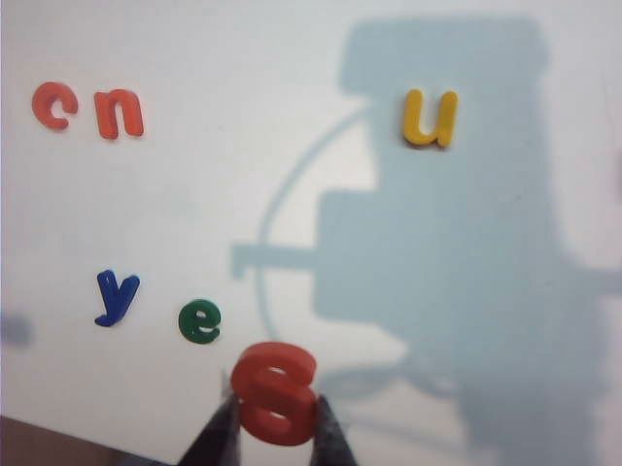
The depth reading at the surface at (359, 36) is 0.199 meters.
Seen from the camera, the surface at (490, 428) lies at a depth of 0.220 meters.
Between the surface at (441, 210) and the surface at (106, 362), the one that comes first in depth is the surface at (441, 210).
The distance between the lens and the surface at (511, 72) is 0.189 meters.
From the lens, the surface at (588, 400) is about 0.208 meters away.
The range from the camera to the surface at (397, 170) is 0.206 meters.
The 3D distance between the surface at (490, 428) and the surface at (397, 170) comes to 0.136 meters.
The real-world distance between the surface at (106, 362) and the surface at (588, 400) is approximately 0.256 meters.
